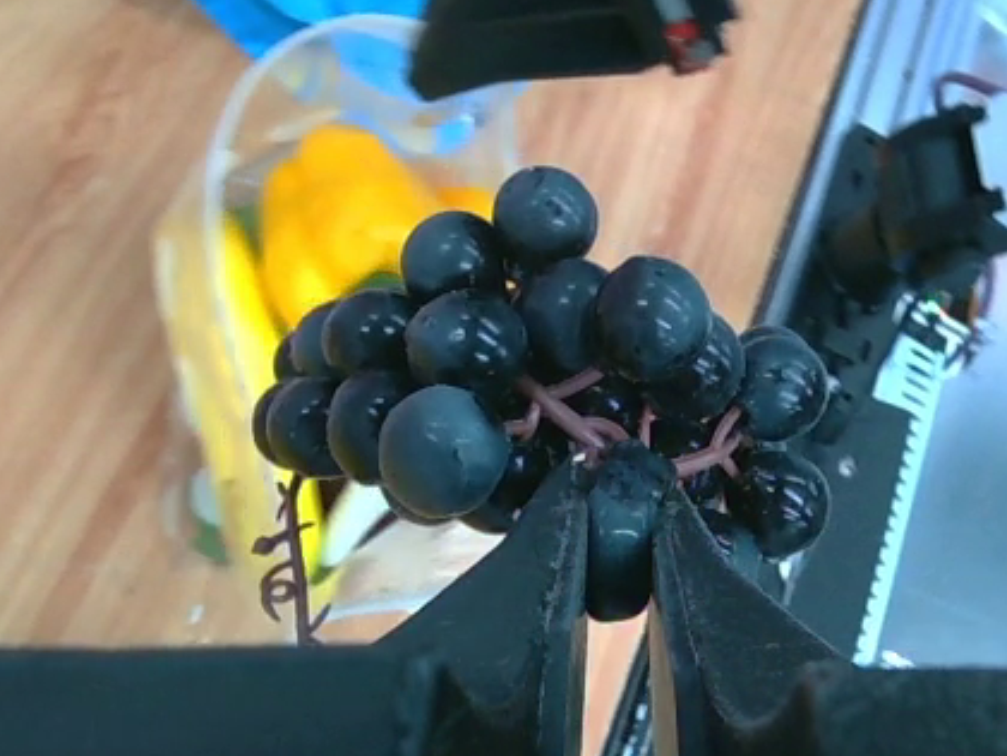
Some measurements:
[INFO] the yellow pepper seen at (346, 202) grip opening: 2.6 in.
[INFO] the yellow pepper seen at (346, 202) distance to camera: 12.6 in.
